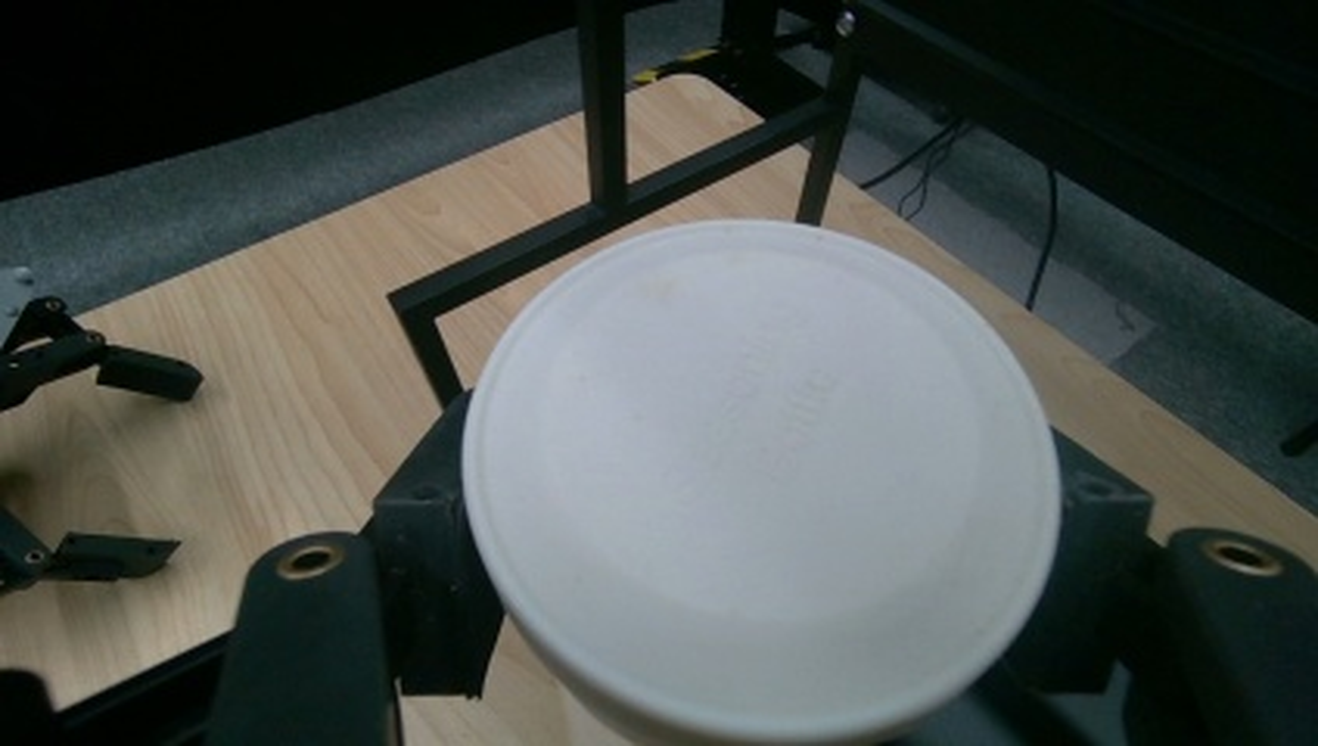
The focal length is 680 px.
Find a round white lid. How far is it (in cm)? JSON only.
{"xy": [763, 467], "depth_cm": 7.2}
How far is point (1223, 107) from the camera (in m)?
0.179
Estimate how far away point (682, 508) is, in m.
0.069
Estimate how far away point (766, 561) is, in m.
0.066
